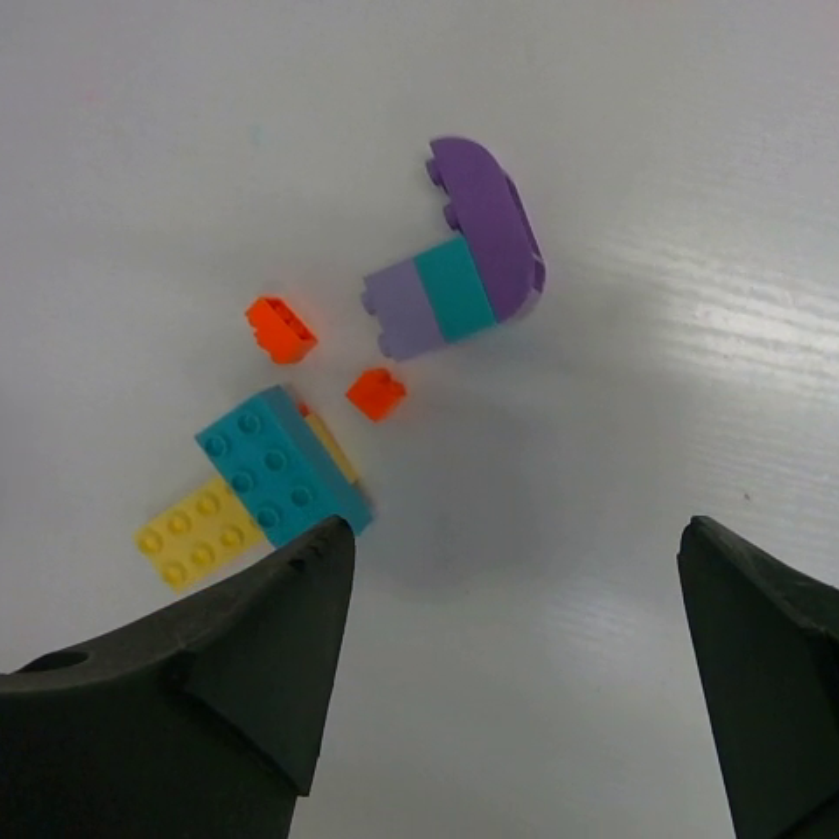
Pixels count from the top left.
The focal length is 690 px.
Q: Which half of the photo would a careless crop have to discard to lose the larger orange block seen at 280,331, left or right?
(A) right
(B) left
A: B
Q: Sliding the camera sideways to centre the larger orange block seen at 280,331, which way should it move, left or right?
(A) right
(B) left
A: B
